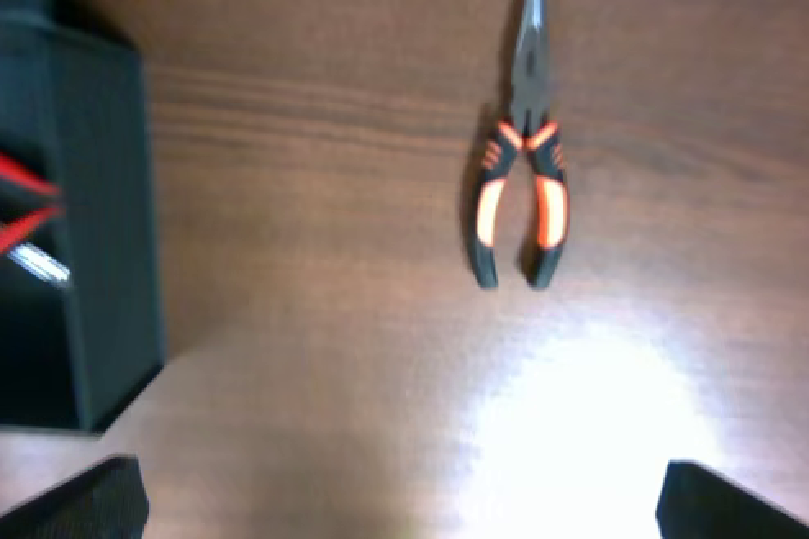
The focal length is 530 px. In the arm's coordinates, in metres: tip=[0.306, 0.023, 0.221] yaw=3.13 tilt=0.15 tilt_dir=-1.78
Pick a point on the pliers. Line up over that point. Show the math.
Pliers: at (0, 241)
Going straight down, the gripper lands at: (392, 242)
Offset right in the image ≈ -0.215 m
Offset up in the image ≈ 0.005 m
Image right, in the arm's axes = (cos(yaw), sin(yaw)) = (cos(3.13), sin(3.13)) = (-1.000, 0.012)
Image up, in the arm's axes = (-sin(yaw), cos(yaw)) = (-0.012, -1.000)
Move = offset right * image right + offset up * image up = -0.215 * (-1.000, 0.012) + 0.005 * (-0.012, -1.000) = (0.215, -0.008) m
Goal = tip + move = (0.306, 0.023) + (0.215, -0.008) = (0.521, 0.015) m
Length of the move = sqrt(0.215^2 + (-0.008)^2) = 0.215 m
Already lined up (within 0.02 m)? 0.215 >= 0.02, so no
